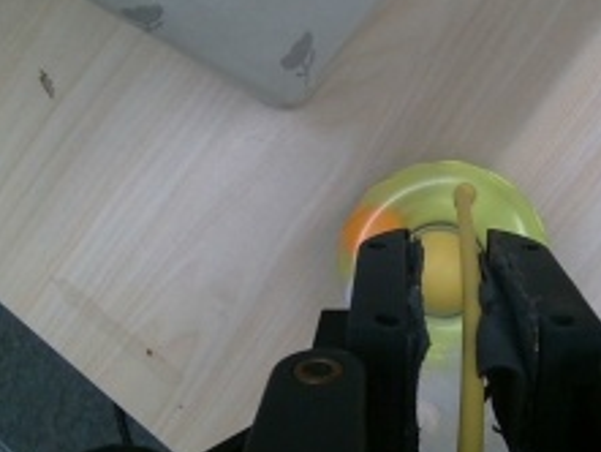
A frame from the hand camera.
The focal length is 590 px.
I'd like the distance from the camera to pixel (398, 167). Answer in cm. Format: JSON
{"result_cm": 28.4}

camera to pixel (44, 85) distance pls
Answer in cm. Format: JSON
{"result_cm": 34.0}

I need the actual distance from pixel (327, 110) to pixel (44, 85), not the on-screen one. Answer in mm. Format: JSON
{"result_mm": 155}

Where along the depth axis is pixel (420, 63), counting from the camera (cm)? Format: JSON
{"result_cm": 28.1}

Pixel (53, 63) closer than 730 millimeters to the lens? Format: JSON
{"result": true}

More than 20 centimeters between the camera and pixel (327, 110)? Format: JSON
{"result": true}

